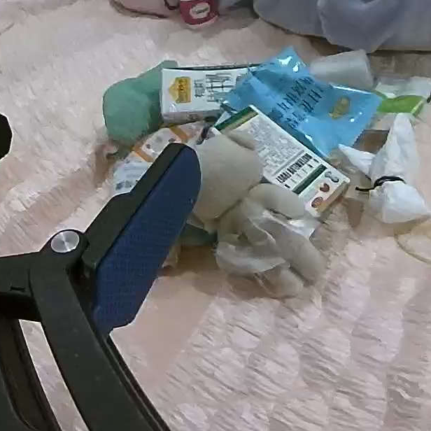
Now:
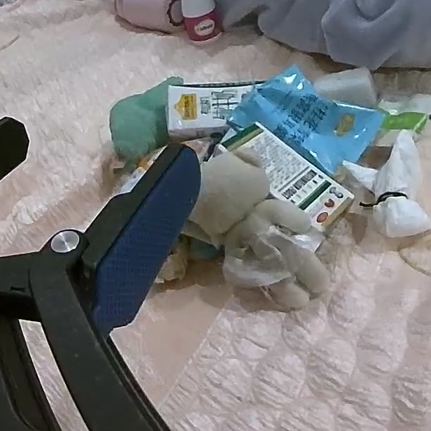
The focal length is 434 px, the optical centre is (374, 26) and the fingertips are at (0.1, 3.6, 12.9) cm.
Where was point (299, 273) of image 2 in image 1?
[294, 260]
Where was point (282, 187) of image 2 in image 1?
[276, 171]
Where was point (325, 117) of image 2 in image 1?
[321, 100]
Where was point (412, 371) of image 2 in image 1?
[408, 362]
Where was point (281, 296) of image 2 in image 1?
[275, 283]
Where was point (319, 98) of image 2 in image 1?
[315, 80]
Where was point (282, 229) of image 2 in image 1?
[276, 215]
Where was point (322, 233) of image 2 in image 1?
[317, 218]
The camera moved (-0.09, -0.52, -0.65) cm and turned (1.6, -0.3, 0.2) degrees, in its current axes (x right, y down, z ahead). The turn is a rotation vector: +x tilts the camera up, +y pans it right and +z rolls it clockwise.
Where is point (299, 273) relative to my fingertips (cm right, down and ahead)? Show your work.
In image 1: (294, 260)
Lens distortion: too large to triangulate
Depth by eye ≈ 24.7 cm
Right of the camera ≈ -4.9 cm
Down from the camera ≈ 16.1 cm
Offset = (right, down, depth) - fingertips = (-4.9, 16.1, 24.7) - (0.1, 3.6, 12.9) = (-5.0, 12.5, 11.8) cm
Would the fingertips close on that exact spot? no
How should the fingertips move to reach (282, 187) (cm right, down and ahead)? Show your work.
In image 1: (276, 171)
Lens distortion: too large to triangulate
Depth by eye ≈ 29.8 cm
Right of the camera ≈ -6.8 cm
Down from the camera ≈ 11.8 cm
Offset = (right, down, depth) - fingertips = (-6.8, 11.8, 29.8) - (0.1, 3.6, 12.9) = (-6.9, 8.2, 16.9) cm
Would the fingertips close on that exact spot? no
